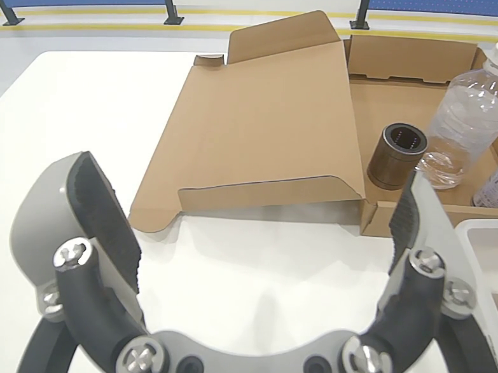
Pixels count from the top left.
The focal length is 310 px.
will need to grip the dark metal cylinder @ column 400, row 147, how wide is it Around 1.8 inches
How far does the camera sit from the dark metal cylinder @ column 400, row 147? Around 13.1 inches
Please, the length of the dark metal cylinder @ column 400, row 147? Around 3.3 inches
